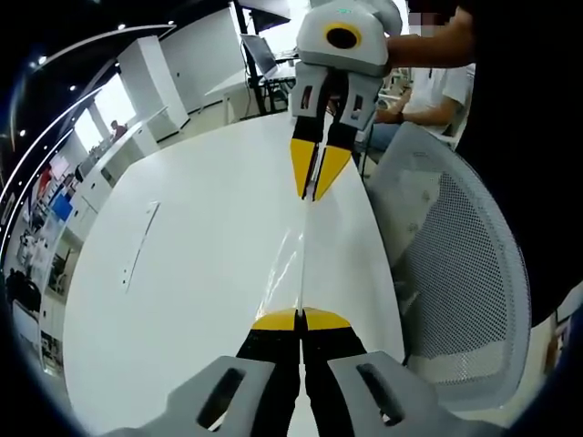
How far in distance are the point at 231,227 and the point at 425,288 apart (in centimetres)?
37.1

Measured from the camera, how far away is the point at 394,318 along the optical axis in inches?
8.92

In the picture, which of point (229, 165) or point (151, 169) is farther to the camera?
point (151, 169)

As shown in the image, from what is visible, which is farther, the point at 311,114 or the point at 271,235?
the point at 271,235

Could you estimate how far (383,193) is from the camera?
13.57 inches

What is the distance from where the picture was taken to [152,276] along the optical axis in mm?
330

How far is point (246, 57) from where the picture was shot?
0.64 meters

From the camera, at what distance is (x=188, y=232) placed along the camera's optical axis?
0.39m

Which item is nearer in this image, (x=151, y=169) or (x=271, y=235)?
(x=271, y=235)

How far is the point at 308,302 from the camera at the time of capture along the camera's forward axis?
0.878 feet

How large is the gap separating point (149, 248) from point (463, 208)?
63.5 centimetres

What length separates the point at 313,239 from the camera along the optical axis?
0.33 metres

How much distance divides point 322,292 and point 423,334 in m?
0.18

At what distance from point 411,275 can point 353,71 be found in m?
0.29

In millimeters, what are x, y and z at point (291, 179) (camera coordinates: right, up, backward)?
(-12, 89, -439)

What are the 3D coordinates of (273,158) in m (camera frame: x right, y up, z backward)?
(-0.063, 0.162, -0.506)

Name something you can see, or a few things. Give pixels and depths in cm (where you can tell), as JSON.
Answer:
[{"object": "white bench", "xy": [182, 273], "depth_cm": 32.7}, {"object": "mesh chair", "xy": [455, 273]}, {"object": "clear zip bag", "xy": [296, 259]}]

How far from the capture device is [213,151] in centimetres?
60.9
